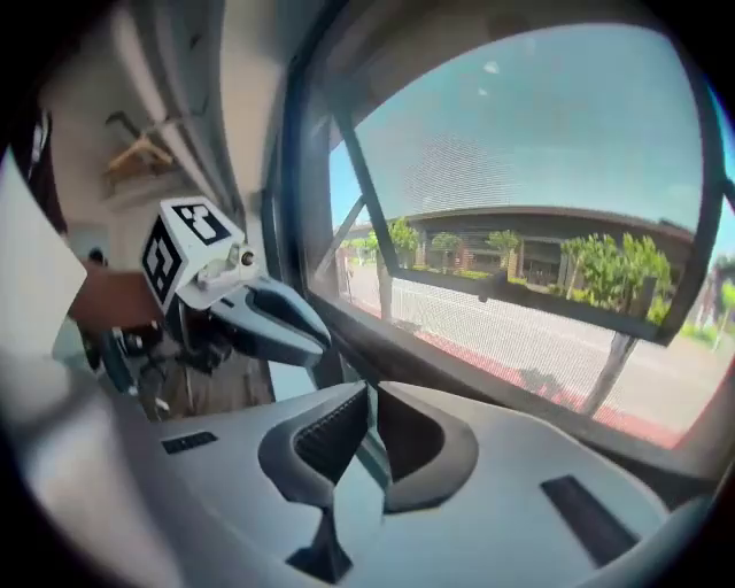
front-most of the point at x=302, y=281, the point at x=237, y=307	the point at x=237, y=307
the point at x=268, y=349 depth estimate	13 cm
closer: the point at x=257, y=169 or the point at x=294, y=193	the point at x=294, y=193
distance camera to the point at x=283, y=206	43 cm
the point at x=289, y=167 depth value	38 cm
